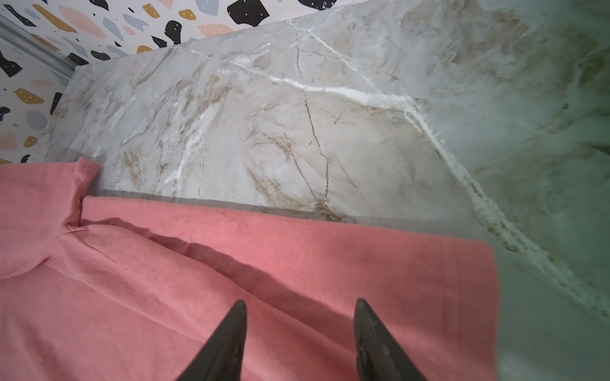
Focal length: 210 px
How long is a straight line from the fingertips to the cloth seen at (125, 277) (centimeters)?
Answer:
20.3 cm.
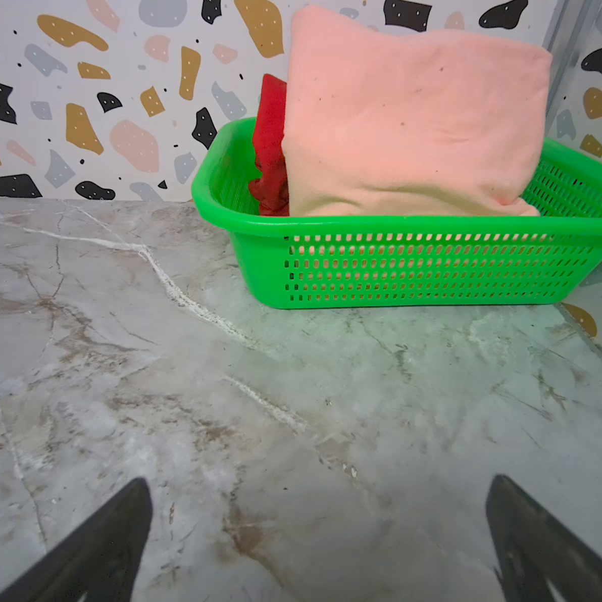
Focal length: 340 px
How long is a straight line from the fingertips to the cloth seen at (413, 129) (centimeters)?
Answer:
25.9 cm.
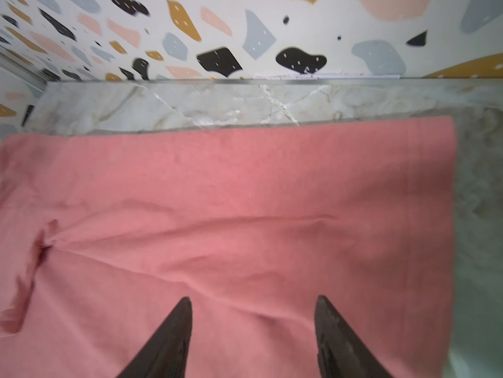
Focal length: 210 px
How long is a straight line from the fingertips to the cloth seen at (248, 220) (centimeters)?
Answer:
8.2 cm.
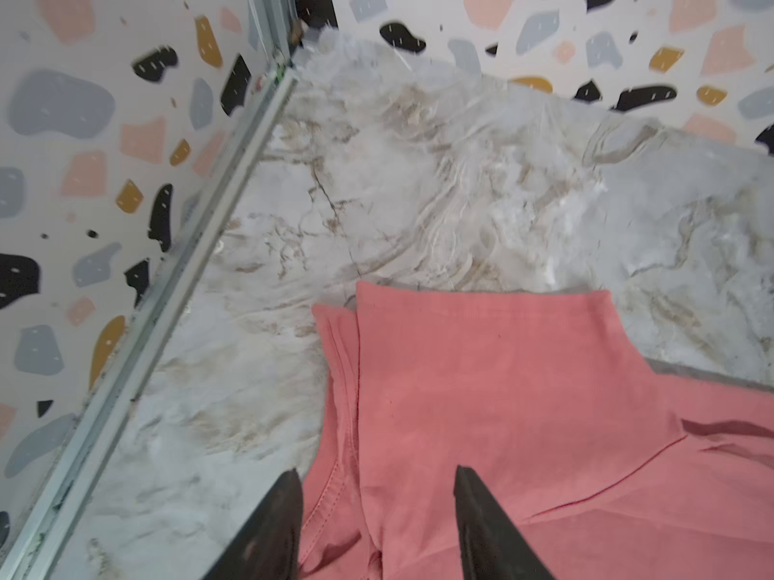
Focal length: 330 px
How long is a straight line from the fingertips to the cloth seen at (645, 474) (centimeters)?
Answer:
21.7 cm.
